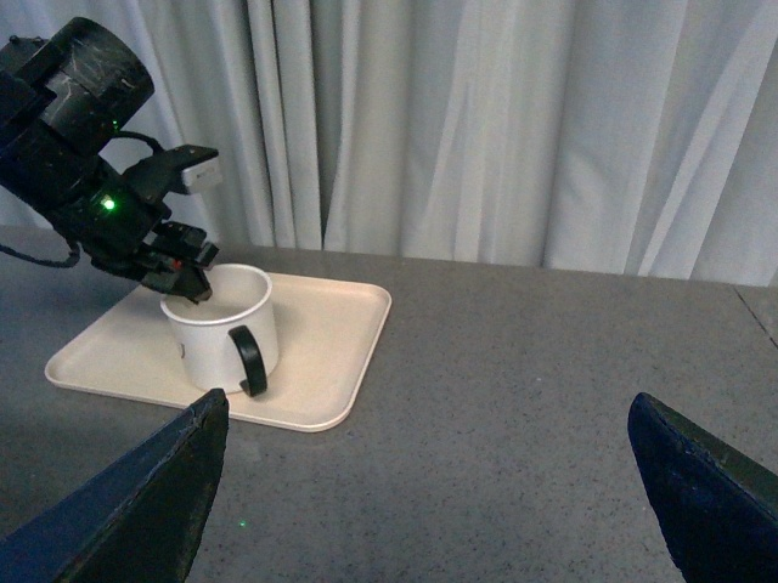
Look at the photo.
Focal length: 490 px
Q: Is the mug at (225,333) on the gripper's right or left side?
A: Left
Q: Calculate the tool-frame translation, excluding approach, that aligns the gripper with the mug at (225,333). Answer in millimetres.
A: Left: 142 mm, then down: 152 mm
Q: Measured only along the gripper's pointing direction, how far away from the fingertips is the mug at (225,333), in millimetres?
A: ~249 mm
